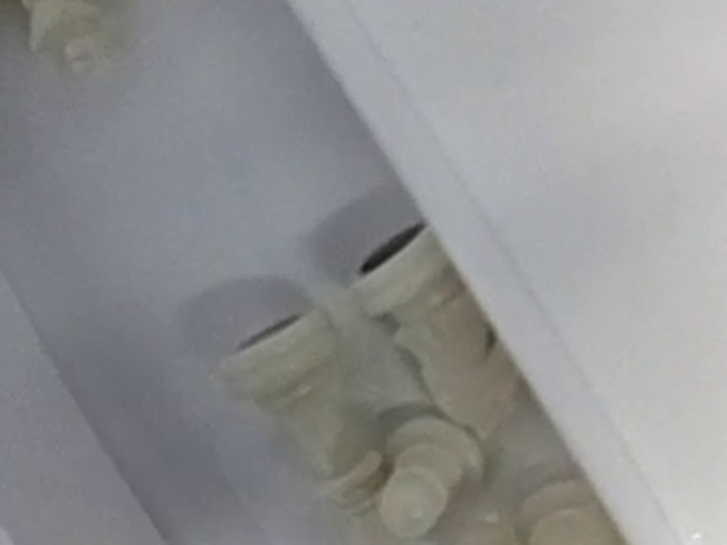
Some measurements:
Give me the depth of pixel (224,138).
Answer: about 12.8cm
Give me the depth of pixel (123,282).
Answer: about 13.6cm
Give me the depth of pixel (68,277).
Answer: about 13.9cm
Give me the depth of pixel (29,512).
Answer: about 11.8cm
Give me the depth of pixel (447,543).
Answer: about 12.3cm
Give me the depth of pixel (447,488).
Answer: about 11.0cm
